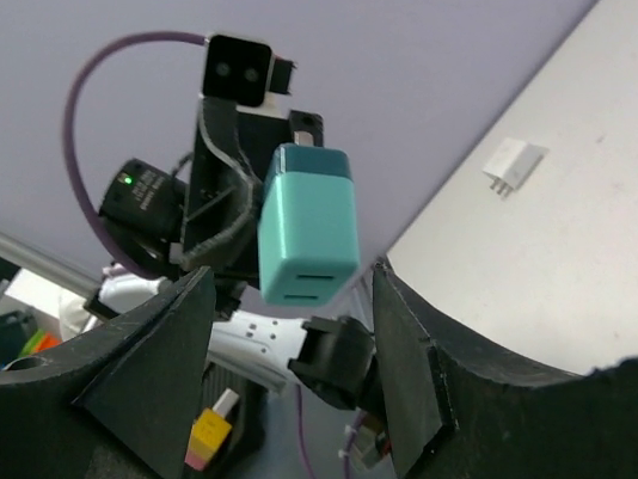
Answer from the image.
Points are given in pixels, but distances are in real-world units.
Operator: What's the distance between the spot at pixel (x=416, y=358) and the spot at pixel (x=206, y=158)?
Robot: Close to 200mm.
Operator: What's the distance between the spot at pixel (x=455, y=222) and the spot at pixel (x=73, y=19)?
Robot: Close to 606mm.
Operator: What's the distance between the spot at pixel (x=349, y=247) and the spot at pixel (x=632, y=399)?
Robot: Close to 113mm.
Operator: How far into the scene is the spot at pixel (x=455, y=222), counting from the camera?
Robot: Maybe 686mm.
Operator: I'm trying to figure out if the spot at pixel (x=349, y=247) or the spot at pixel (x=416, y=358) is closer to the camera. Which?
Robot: The nearer one is the spot at pixel (x=416, y=358).
